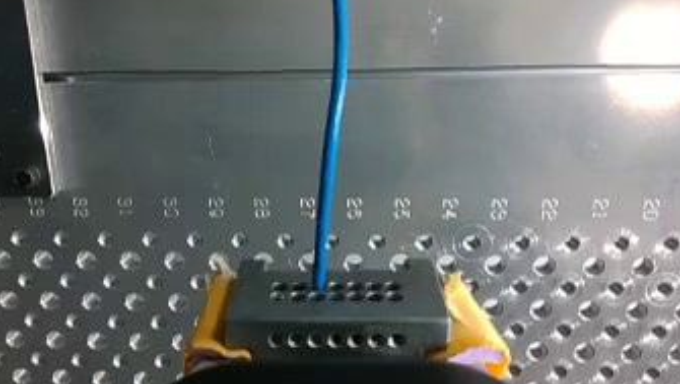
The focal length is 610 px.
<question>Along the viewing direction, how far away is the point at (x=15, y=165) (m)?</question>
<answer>That's 0.257 meters.</answer>
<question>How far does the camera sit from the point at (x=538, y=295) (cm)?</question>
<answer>About 26.4 centimeters.</answer>
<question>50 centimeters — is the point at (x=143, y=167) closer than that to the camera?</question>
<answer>Yes</answer>
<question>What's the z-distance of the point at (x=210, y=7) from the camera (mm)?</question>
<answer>241 millimeters or so.</answer>
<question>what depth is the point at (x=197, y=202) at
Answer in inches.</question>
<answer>10.3 inches, roughly.</answer>
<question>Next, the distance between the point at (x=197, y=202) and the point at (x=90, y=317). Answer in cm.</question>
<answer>Looks like 7.8 centimeters.</answer>
